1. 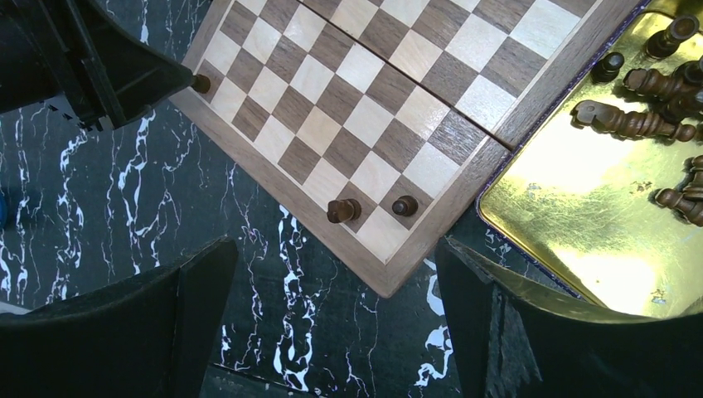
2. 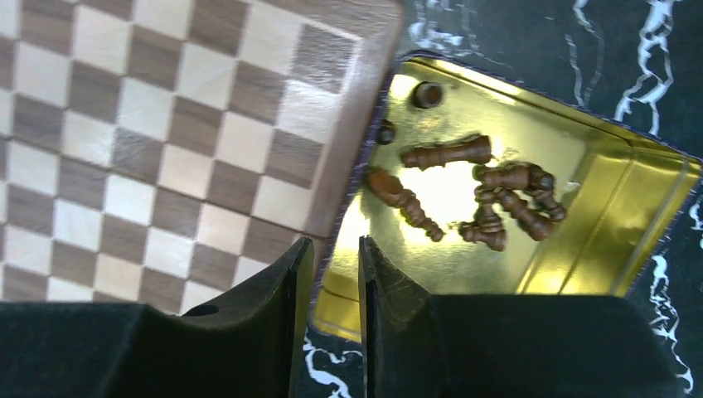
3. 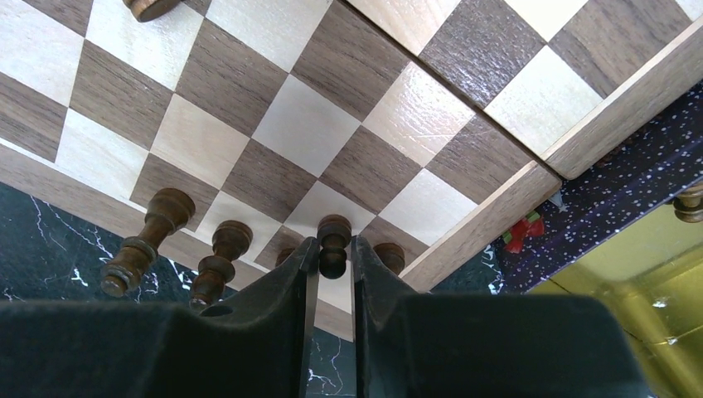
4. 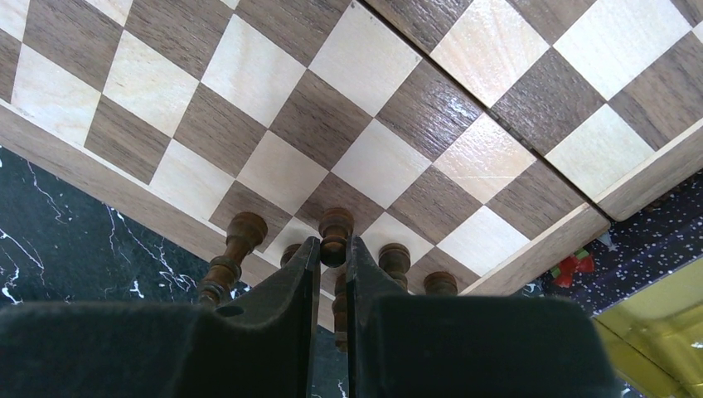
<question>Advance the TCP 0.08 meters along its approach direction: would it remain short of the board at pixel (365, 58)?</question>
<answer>No.</answer>
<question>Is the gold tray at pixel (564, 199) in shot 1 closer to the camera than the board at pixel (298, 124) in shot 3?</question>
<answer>No.</answer>
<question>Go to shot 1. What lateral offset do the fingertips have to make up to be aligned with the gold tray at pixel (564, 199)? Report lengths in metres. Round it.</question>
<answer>0.16 meters to the right.</answer>
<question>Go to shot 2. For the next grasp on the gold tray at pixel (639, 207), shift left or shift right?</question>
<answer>Right.</answer>
